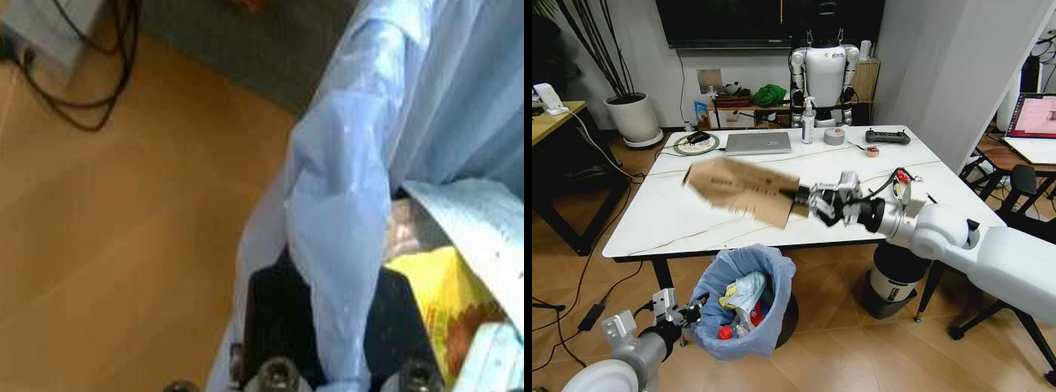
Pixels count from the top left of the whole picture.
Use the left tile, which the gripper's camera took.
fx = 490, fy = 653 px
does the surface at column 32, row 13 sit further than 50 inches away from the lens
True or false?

False.

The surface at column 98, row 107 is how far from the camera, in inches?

38 inches.

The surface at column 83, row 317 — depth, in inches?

32 inches.

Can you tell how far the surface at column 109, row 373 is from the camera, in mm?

800 millimeters.

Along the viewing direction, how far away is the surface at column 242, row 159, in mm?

1082 millimeters.

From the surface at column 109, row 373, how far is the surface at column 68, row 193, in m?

0.25 meters.

